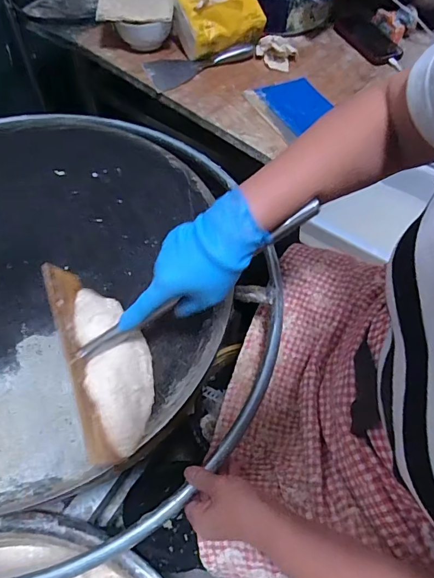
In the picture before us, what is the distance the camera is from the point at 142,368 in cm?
45.0

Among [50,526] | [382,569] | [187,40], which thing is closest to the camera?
[382,569]

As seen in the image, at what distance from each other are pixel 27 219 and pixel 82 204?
0.079m

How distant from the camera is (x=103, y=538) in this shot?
517 millimetres

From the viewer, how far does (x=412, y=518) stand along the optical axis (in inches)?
14.92

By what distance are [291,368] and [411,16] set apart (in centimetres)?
77.5

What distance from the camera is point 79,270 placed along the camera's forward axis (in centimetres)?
53.6

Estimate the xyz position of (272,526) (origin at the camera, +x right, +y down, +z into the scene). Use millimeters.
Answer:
(50, 212, 355)

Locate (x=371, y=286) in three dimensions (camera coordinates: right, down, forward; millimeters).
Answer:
(215, -2, 563)

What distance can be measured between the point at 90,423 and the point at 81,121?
53.5cm

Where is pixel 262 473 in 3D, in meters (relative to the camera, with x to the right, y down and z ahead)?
(0.057, 0.231, 0.498)

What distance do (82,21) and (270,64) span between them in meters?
0.454

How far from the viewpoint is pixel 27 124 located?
0.706 m

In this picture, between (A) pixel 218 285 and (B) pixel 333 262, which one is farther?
(B) pixel 333 262

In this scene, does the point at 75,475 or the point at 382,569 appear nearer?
the point at 382,569

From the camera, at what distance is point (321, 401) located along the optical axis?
507 millimetres

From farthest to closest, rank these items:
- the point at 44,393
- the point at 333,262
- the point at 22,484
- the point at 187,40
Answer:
the point at 187,40 > the point at 333,262 > the point at 44,393 > the point at 22,484

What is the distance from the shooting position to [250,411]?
496 mm

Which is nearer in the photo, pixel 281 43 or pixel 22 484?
pixel 22 484

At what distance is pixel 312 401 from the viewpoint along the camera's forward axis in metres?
0.505

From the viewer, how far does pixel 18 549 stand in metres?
0.574

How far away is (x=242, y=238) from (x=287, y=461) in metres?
0.307

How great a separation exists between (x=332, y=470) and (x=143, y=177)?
1.575ft
